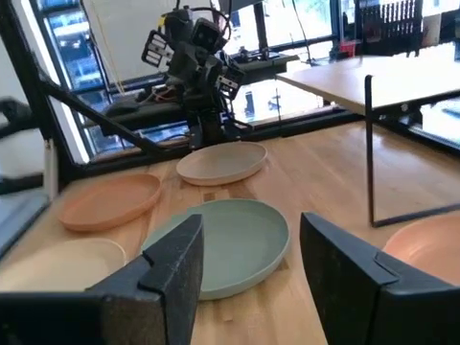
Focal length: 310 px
The straight-line distance between the gripper tips and the pale blue-green plate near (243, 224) is 0.32 metres.
